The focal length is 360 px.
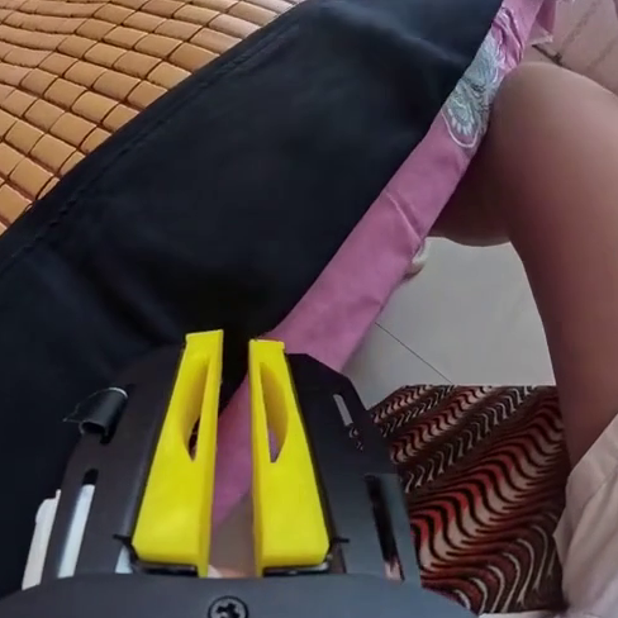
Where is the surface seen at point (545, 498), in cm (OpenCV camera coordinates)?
(15.8, 11.5, 18.7)

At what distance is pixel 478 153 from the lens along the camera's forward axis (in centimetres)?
28.7

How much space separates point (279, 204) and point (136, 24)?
0.682ft

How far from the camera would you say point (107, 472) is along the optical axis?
0.208ft

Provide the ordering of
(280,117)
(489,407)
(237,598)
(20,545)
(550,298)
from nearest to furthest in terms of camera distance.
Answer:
(237,598)
(20,545)
(280,117)
(550,298)
(489,407)

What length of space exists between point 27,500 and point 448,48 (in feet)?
1.30

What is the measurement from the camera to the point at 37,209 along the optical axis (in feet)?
0.51

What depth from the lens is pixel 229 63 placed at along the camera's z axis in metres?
0.19

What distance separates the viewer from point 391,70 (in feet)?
0.68

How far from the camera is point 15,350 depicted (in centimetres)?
13.3

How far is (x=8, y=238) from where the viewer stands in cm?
14.7

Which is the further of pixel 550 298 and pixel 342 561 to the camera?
pixel 550 298

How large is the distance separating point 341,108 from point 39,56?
250 mm

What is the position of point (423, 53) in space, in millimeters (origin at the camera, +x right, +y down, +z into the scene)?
(90, -182, 218)

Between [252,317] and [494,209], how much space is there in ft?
0.86

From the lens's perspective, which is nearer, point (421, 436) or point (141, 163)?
point (141, 163)

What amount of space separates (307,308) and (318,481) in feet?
0.33

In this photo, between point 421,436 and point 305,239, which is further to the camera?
point 421,436

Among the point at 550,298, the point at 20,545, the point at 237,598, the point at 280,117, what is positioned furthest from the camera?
the point at 550,298

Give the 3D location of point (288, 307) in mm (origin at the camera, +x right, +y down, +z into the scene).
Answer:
(-9, -1, 165)

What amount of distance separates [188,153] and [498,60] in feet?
0.96

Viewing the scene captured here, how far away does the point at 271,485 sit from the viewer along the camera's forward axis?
0.07 meters

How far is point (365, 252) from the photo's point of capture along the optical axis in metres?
0.18
